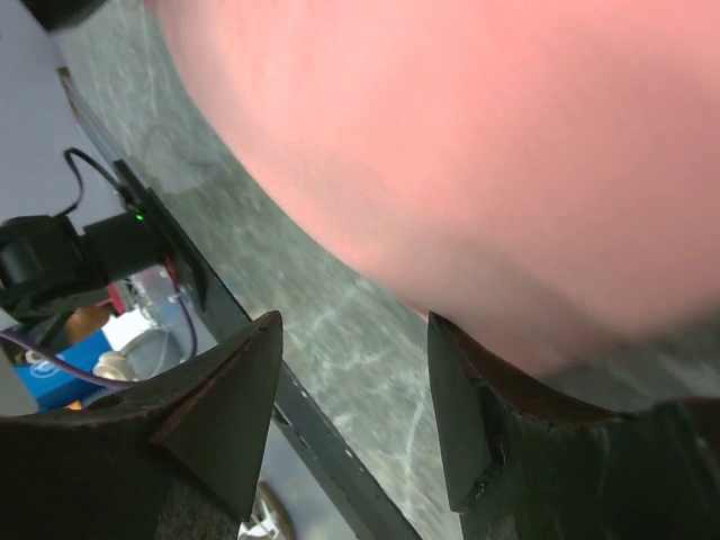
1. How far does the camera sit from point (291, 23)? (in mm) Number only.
143
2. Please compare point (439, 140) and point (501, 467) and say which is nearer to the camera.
point (501, 467)
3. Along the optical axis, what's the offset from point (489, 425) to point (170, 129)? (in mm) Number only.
233
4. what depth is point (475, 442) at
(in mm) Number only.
80
